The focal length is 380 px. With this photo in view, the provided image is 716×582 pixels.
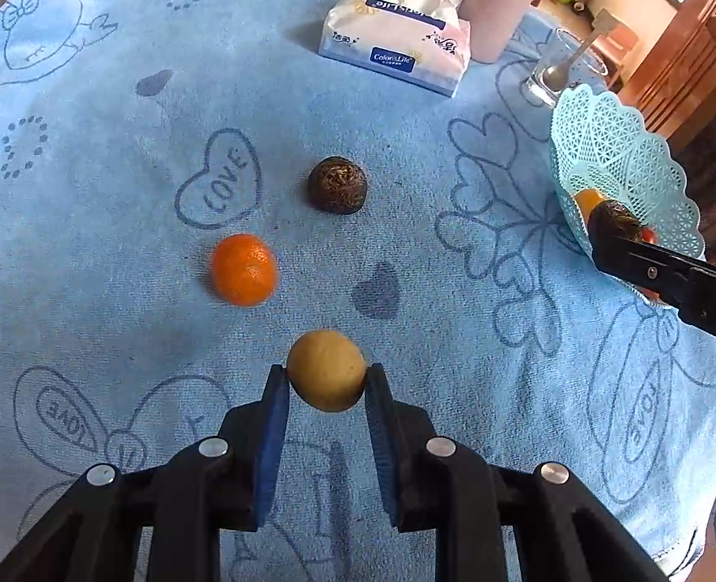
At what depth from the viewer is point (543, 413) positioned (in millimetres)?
227

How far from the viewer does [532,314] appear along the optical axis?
250 mm

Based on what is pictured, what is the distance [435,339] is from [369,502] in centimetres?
10.5

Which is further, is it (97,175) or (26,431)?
(97,175)

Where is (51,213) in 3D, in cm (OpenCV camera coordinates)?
(-21.3, -5.3, 19.6)

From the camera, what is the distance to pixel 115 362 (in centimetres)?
18.2

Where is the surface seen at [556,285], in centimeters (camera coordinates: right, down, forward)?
(15.2, -0.3, 26.2)

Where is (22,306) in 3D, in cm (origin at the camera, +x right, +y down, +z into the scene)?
(-21.7, 1.2, 17.4)

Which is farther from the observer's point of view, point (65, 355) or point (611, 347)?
point (611, 347)

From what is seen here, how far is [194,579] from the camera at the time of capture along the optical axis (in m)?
0.04

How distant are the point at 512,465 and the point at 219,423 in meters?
0.18

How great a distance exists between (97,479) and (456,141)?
0.31 metres

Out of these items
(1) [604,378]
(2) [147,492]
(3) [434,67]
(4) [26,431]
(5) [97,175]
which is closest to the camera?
(2) [147,492]

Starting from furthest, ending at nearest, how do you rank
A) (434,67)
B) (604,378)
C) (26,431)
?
(434,67) > (604,378) > (26,431)

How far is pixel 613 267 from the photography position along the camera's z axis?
0.500 ft

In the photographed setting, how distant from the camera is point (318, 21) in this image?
1.010 ft

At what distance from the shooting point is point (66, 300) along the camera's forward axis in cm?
18.5

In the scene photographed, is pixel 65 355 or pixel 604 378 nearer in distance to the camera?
pixel 65 355

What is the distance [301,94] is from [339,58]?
0.06 meters

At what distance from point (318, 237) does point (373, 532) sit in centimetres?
18.1

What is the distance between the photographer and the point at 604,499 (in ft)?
0.69

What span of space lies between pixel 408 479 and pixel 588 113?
0.38 m

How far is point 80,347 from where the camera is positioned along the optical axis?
0.588 ft
